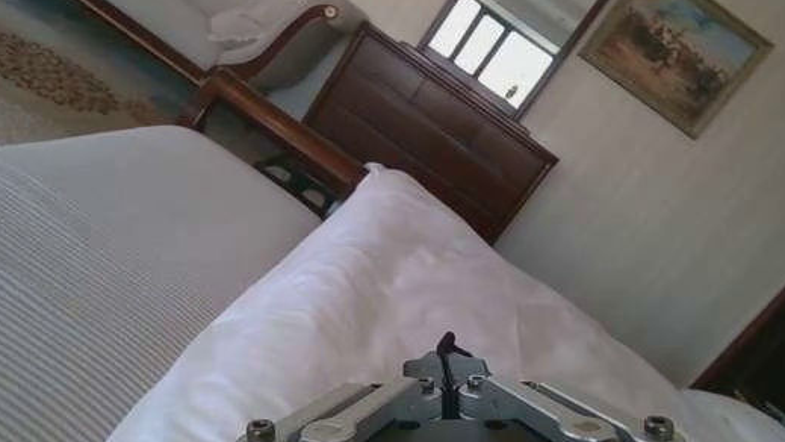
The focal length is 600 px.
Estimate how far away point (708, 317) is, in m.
3.486
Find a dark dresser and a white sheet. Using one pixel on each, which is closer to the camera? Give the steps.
Dark dresser: at (390, 106), depth ≈ 292.1 cm
White sheet: at (394, 273), depth ≈ 91.5 cm
Compare the depths: 91.5 < 292.1
Closer to the camera: white sheet
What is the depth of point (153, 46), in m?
2.708
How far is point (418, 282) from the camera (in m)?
0.929
